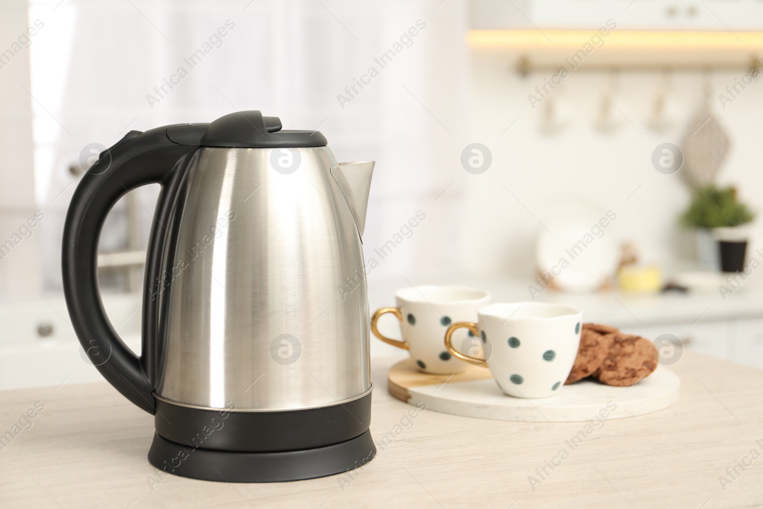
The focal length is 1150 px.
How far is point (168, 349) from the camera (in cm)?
81.9
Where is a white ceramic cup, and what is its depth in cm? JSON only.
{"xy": [526, 345], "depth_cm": 92.9}
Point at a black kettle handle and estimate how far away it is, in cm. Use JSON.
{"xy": [85, 236], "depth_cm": 82.4}
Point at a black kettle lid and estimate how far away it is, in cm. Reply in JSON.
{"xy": [257, 133], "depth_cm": 81.4}
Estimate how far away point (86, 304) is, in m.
0.827
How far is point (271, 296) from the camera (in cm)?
79.8
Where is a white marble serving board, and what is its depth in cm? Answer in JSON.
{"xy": [540, 408], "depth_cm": 93.5}
